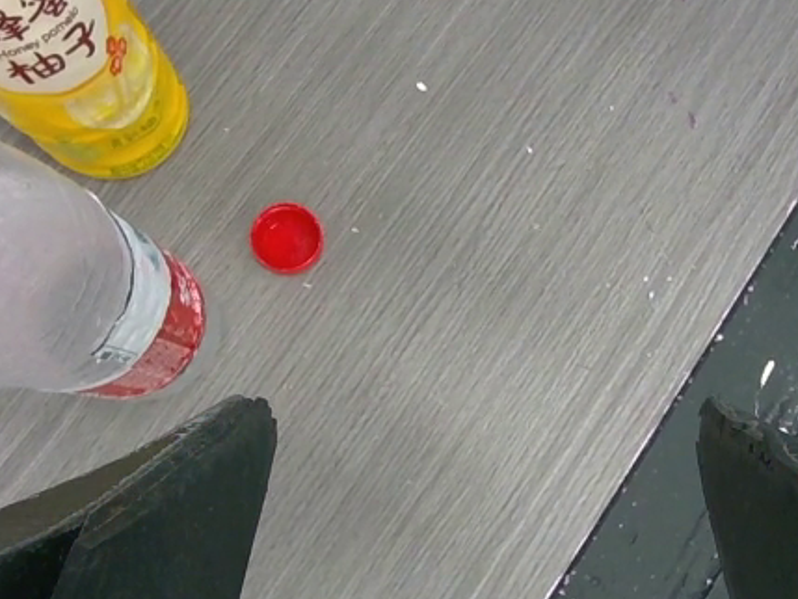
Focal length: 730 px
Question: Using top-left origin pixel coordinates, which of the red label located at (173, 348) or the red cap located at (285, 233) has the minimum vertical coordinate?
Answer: the red cap

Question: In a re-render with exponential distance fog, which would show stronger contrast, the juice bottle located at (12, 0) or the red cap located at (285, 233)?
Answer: the juice bottle

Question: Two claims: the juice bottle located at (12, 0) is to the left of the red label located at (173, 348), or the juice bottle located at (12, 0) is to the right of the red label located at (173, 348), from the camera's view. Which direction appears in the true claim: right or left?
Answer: left

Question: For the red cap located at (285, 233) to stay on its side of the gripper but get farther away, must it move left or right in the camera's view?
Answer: left

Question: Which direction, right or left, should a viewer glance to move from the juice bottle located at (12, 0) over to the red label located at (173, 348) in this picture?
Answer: right

